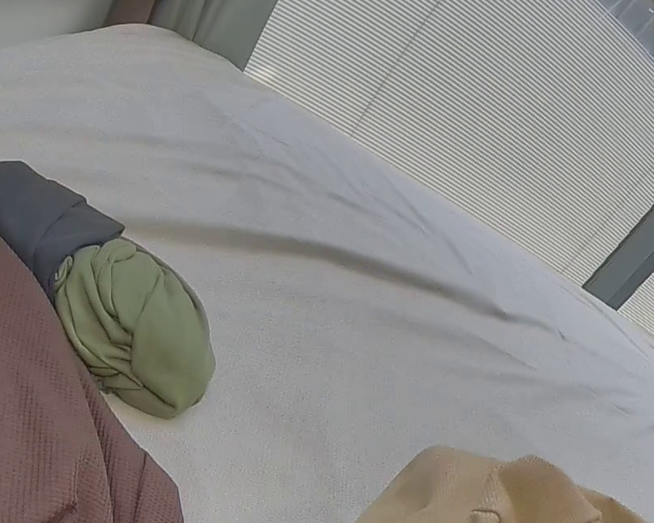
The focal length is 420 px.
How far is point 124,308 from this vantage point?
0.274 m

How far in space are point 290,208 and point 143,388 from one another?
0.360 m

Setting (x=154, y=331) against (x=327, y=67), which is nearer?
(x=154, y=331)

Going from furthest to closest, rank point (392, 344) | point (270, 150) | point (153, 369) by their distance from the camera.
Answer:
point (270, 150), point (392, 344), point (153, 369)

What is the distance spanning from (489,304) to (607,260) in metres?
0.969

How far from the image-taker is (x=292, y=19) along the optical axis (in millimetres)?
1136

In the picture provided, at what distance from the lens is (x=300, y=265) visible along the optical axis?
48.3 cm

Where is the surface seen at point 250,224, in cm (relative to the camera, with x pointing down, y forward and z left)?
(-4.2, 50.2, 8.6)

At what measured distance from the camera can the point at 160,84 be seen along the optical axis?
0.747 meters

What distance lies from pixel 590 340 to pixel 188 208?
0.798 m

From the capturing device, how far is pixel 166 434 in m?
0.257

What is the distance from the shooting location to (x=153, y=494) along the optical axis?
214 mm

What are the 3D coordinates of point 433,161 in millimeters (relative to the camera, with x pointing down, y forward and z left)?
(-306, 1248, -301)

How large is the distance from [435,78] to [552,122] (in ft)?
1.225

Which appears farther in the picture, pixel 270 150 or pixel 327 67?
pixel 327 67

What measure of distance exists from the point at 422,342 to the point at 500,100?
3.153 ft

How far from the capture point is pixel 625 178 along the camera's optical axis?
116.0 cm

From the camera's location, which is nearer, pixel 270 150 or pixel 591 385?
pixel 591 385

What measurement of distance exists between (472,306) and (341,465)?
39.8cm

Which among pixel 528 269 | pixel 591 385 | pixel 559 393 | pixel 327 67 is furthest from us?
pixel 327 67

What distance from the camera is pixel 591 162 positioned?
116.4 centimetres

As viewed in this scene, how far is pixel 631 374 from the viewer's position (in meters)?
0.728

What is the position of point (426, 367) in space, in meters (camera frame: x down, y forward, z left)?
(0.111, 0.430, -0.102)
